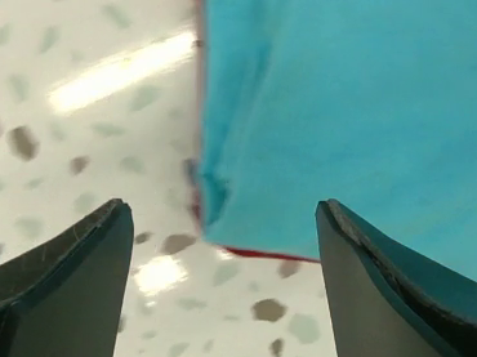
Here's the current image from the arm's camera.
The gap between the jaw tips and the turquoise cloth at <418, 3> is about 157 mm.
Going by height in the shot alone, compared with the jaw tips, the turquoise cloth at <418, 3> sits higher.
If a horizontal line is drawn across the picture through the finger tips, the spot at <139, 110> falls above it.
